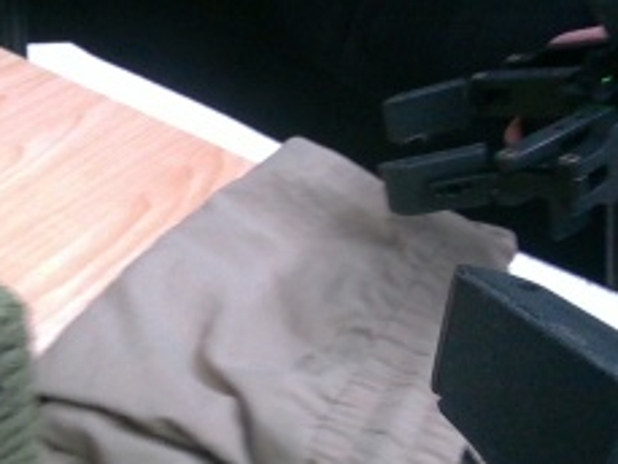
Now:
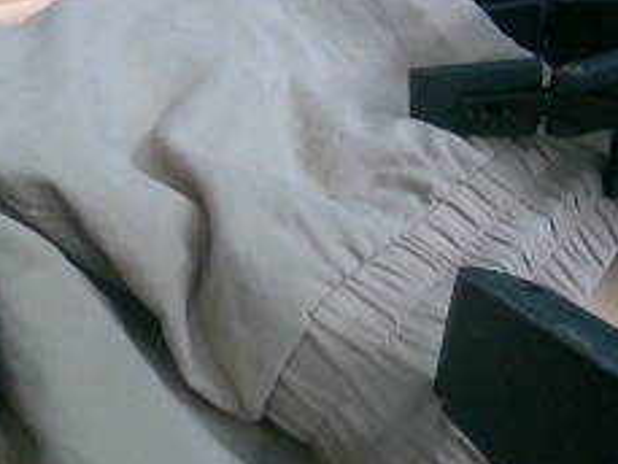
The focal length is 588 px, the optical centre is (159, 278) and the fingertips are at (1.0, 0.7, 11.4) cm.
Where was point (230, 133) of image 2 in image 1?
[244, 340]
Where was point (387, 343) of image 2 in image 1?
[350, 454]
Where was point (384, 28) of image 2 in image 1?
[321, 208]
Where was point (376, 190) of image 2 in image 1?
[338, 338]
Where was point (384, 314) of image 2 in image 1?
[347, 436]
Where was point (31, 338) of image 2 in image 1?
out of view
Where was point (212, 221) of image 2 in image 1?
[247, 408]
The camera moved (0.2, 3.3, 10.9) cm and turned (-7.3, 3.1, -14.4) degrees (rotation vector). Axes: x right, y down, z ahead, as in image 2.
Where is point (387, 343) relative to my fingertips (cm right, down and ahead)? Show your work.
Match in image 1: (350, 454)
Lens distortion: small
Without the rotation = (350, 454) rotated by (7.3, -3.1, 14.4) degrees = (272, 410)
Shift in x = 272 − 387 = -115 px
Pixels from centre = 272 − 159 = 113 px
Depth = (focal length × move right − pixels from centre × move ahead) / shift = (588 × 0.2 − 113 × 10.9) / (-115) = (117.6 − 1231.7) / (-115) = -1114.1 / (-115) = 9.7 cm
Right of the camera = (x − centre x) × depth / focal length = (387 − 159) × 9.7 / 588 = 3.8 cm
Down from the camera = (y − centre y) × depth / focal length = (343 − 278) × 9.7 / 588 = 1.1 cm
Offset = (right, down, depth) − fingertips = (3.8, 1.1, 9.7) − (1.0, 0.7, 11.4) = (2.8, 0.4, -1.7) cm
Between the fingers? maybe
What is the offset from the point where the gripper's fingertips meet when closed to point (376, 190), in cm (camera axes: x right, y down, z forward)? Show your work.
Match in image 1: (338, 338)
Lens distortion: small
Without the rotation = (338, 338) rotated by (7.3, -3.1, 14.4) degrees = (292, 301)
Shift in y = 301 − 190 = 111 px
Pixels from centre = 301 − 278 = 23 px
Depth = (focal length × move down − pixels from centre × move ahead) / shift = (588 × 3.3 − 23 × 10.9) / 111 = (1940.4 − 250.7) / 111 = 1689.7 / 111 = 15.2 cm
Right of the camera = (x − centre x) × depth / focal length = (376 − 159) × 15.2 / 588 = 5.6 cm
Down from the camera = (y − centre y) × depth / focal length = (190 − 278) × 15.2 / 588 = -2.3 cm
Offset = (right, down, depth) − fingertips = (5.6, -2.3, 15.2) − (1.0, 0.7, 11.4) = (4.6, -3.0, 3.8) cm
Between the fingers? no
